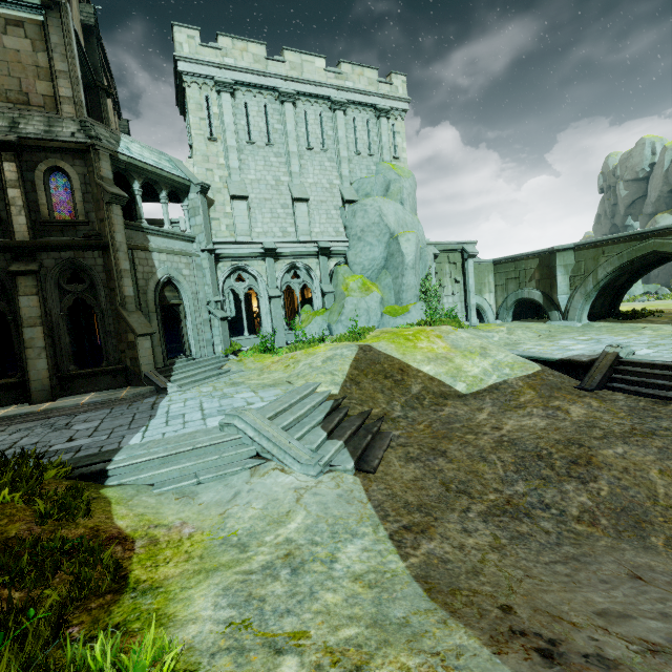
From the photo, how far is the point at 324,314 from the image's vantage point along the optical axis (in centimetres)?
1953

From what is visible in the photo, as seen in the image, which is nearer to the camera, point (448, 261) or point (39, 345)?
point (39, 345)

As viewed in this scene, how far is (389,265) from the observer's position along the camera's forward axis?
19875 millimetres

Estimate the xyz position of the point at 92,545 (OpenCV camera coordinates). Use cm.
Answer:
(-320, 276, 442)

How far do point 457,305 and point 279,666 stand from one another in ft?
77.1

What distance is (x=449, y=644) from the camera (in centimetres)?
291

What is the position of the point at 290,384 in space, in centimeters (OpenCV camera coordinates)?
(-163, 174, 1198)

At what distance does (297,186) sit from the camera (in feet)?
63.1

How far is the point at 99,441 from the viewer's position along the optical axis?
7.95 m

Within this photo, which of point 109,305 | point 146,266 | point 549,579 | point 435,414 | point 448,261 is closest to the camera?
point 549,579

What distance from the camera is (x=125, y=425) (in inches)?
354

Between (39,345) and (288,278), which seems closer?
(39,345)

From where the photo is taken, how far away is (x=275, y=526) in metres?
5.36

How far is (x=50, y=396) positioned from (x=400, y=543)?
12.7m

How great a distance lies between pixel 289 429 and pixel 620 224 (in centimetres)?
7117

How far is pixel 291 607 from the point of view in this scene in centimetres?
350

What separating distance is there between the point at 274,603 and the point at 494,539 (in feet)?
11.5

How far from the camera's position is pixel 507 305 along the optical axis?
24.9m

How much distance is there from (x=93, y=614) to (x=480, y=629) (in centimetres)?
388

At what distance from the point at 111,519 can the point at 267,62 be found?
2219 centimetres

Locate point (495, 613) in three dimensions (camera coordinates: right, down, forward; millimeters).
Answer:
(1612, 2814, 3404)

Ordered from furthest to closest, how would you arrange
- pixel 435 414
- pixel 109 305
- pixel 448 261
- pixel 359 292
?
1. pixel 448 261
2. pixel 359 292
3. pixel 109 305
4. pixel 435 414

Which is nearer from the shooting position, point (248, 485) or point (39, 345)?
point (248, 485)
